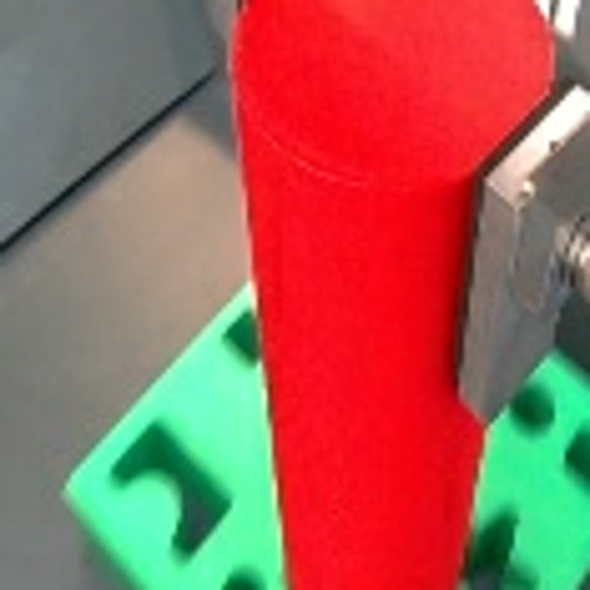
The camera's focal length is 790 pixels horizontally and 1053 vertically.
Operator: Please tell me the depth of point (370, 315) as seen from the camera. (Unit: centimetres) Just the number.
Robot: 12.8
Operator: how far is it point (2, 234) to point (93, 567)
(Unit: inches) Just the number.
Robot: 8.1
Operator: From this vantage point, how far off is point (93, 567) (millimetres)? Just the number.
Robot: 447
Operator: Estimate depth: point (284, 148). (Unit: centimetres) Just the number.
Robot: 11.6
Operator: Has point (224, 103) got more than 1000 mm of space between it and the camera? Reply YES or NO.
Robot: NO.
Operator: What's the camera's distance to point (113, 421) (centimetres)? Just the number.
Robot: 49.6
